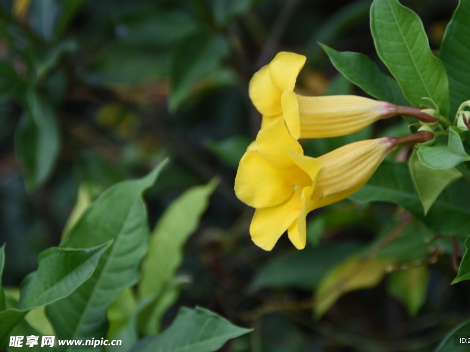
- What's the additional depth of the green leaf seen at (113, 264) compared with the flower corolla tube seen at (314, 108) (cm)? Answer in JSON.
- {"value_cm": 5.3}
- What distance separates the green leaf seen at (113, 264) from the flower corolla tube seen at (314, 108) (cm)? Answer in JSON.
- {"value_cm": 13.5}
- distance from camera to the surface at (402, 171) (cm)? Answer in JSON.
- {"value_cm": 30.2}
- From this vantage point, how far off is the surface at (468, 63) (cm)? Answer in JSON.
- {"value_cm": 27.2}
